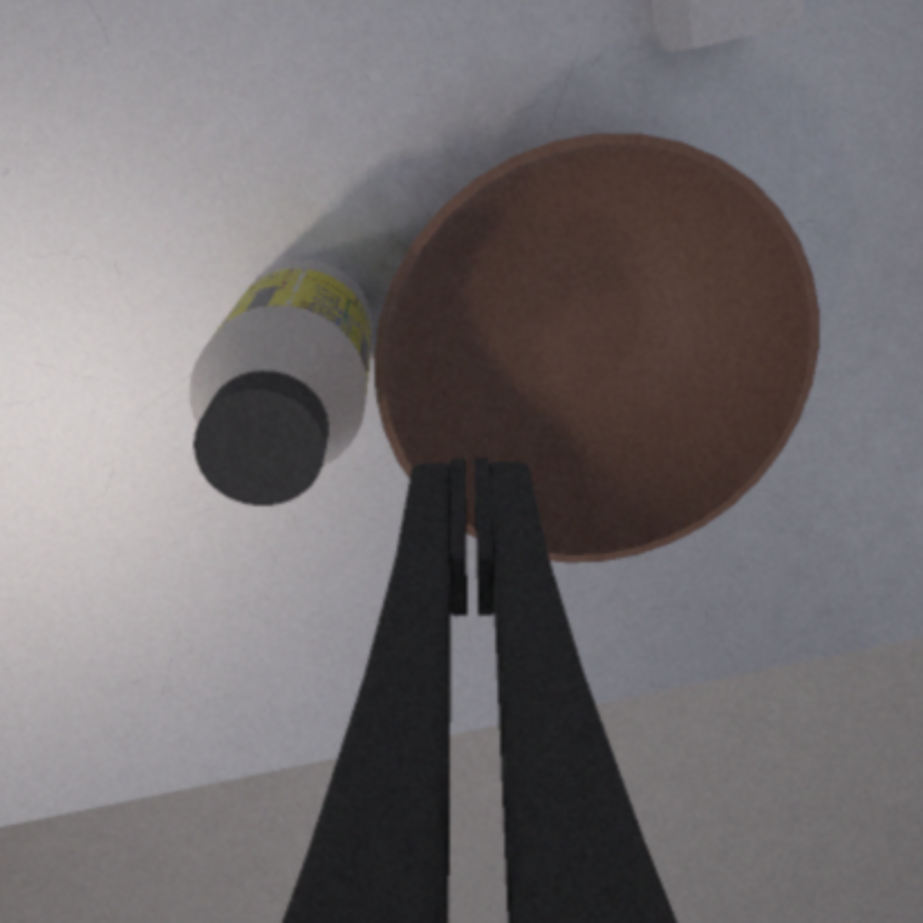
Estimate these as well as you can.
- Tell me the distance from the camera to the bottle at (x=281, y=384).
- 18.2 centimetres.
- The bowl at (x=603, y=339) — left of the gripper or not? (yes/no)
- No.
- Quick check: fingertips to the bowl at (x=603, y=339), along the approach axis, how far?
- 17.3 centimetres.
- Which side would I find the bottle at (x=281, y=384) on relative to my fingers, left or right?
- Left.
